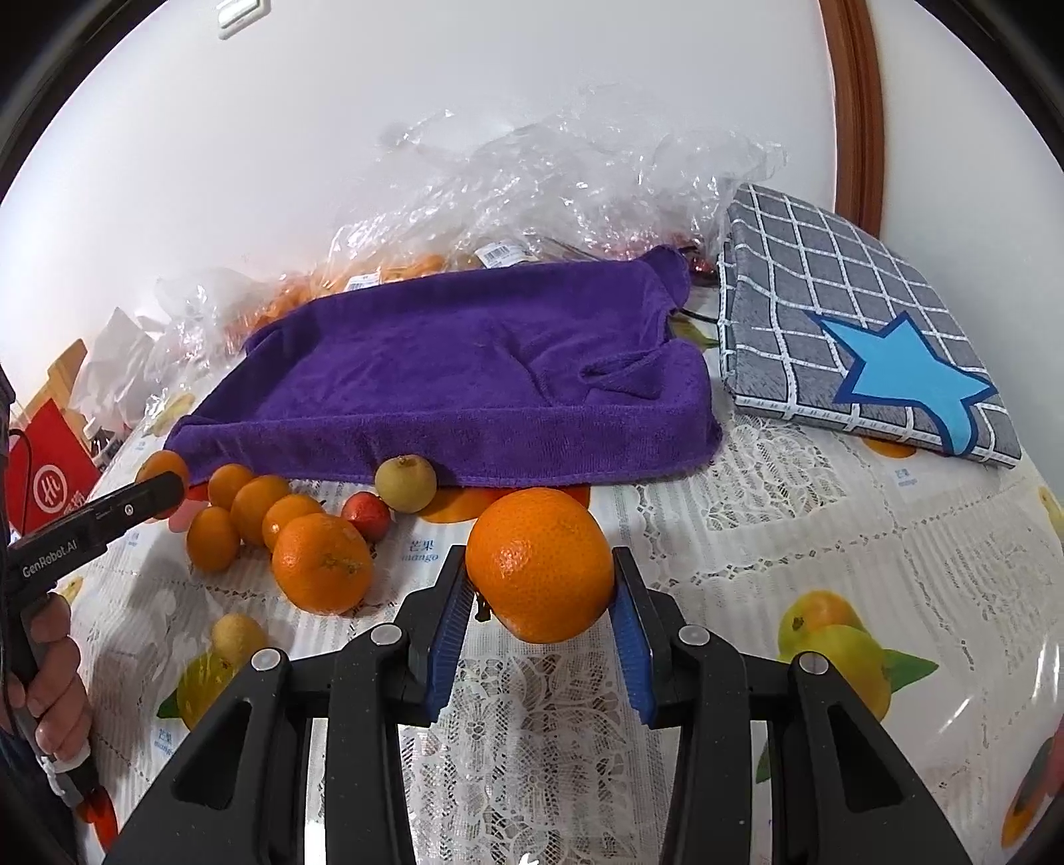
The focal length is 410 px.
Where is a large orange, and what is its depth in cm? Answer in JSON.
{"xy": [537, 553], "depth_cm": 9.4}
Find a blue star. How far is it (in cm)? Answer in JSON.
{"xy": [884, 361], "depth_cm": 19.4}
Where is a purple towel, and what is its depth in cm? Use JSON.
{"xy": [530, 373], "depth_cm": 23.7}
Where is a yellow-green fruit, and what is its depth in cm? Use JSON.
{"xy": [818, 608], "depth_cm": 12.2}
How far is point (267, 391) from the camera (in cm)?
28.5
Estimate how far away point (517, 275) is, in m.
0.319
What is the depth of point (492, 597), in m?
0.096
